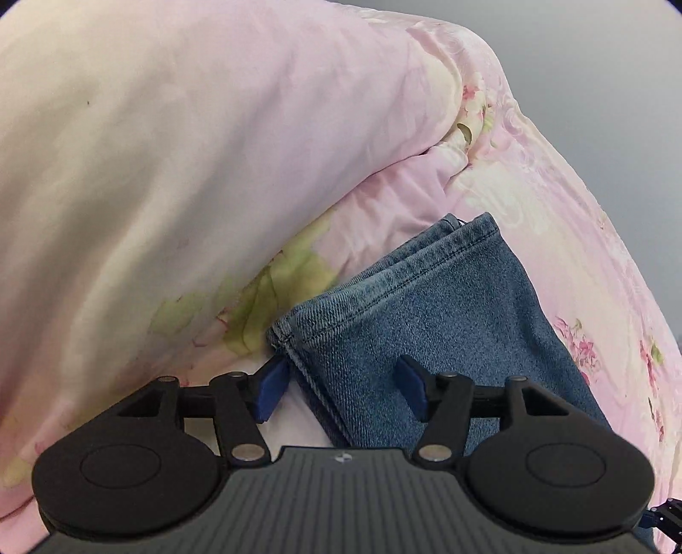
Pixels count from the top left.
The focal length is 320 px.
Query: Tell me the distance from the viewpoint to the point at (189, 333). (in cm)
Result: 11.2 centimeters.
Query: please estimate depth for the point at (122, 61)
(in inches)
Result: Maybe 2.5 inches.
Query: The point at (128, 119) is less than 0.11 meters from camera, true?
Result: Yes
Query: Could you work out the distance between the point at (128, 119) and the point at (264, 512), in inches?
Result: Looks like 4.2 inches.
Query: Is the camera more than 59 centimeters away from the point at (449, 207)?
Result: No
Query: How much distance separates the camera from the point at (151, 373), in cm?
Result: Looks like 10.1 centimeters.
